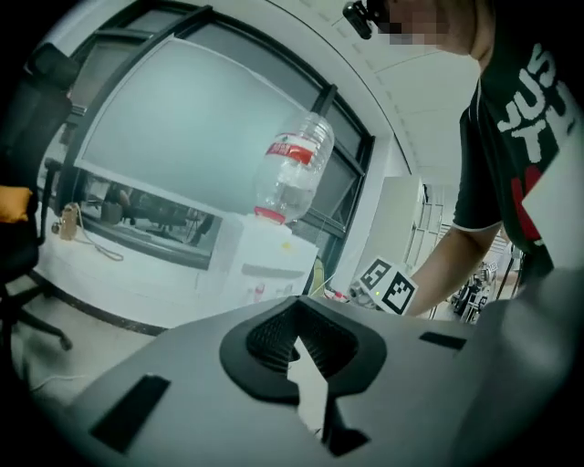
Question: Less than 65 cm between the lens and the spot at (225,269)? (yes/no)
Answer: yes

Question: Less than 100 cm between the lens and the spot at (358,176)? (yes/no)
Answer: no

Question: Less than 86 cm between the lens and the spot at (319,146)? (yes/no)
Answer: yes

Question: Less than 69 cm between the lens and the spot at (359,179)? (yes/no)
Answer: no

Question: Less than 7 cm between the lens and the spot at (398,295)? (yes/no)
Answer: no

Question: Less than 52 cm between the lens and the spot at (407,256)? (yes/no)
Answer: no

